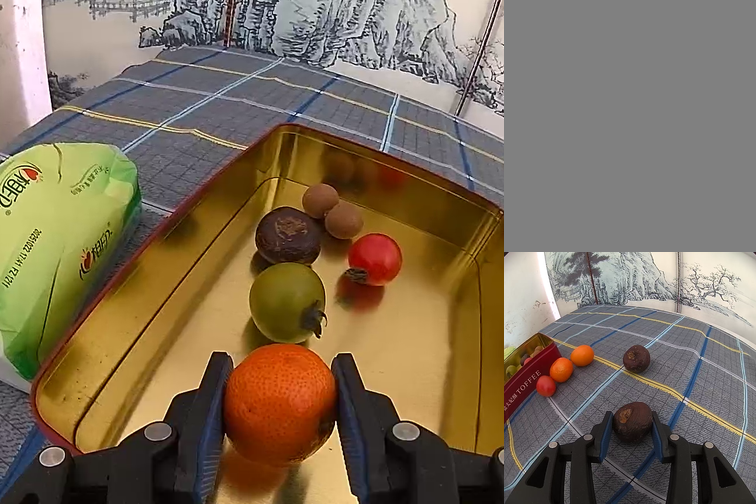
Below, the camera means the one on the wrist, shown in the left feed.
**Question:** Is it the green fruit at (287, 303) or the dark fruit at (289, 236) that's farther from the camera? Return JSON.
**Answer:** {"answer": "dark fruit"}

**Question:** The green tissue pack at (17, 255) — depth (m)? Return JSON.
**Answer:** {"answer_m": 0.116}

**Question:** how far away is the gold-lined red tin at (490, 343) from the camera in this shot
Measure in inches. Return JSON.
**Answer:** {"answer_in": 7.1}

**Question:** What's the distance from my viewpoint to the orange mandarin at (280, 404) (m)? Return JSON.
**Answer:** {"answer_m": 0.090}

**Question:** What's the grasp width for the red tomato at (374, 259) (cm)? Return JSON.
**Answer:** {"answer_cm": 3.0}

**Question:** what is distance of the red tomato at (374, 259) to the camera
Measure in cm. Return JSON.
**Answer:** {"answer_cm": 19.4}

